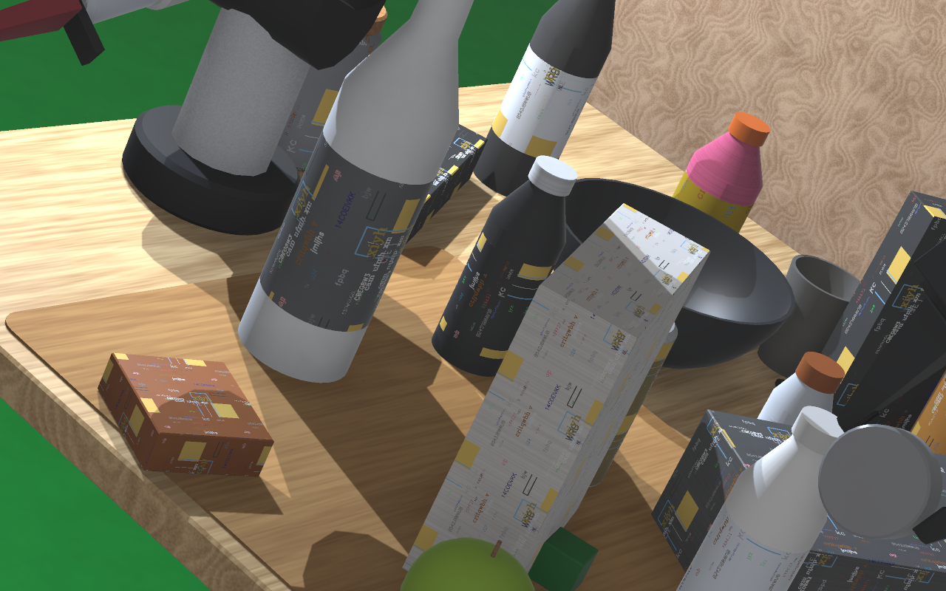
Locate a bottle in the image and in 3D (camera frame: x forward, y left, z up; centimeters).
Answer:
[768,515], at (136.5, -16.6, -12.3)

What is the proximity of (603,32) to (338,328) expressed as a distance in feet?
1.508

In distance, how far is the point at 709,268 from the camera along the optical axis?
1.864m

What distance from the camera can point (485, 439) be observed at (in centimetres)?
135.9

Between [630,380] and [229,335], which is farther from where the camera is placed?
[229,335]

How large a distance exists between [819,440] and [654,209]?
535 mm

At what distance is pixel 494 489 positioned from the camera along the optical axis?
53.82 inches

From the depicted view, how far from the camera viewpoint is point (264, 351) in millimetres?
1541

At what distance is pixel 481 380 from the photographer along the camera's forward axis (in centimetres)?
164.5

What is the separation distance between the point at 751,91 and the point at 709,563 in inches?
30.91

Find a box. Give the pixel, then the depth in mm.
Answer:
[185, 416], 1395 mm

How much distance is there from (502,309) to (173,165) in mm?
247

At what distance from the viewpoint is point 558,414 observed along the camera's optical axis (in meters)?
1.340

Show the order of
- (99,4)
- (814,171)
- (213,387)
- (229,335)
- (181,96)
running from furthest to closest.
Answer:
(181,96), (814,171), (229,335), (213,387), (99,4)

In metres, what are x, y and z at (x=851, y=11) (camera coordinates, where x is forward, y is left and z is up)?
(2.034, -0.316, 0.237)

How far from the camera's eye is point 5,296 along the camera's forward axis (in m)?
1.488

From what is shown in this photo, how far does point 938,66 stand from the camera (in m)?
1.994

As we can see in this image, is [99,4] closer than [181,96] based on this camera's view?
Yes

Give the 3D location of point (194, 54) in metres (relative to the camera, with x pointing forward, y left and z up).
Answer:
(3.877, 0.443, 0.384)
